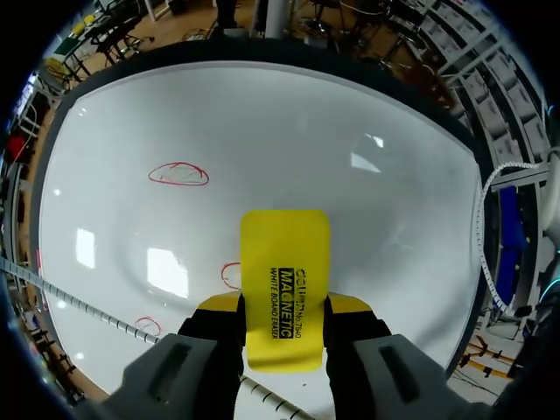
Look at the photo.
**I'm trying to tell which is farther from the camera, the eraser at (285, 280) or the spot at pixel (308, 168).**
the spot at pixel (308, 168)

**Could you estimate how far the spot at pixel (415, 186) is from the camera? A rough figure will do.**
about 18 cm

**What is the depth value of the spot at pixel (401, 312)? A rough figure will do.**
about 16 cm

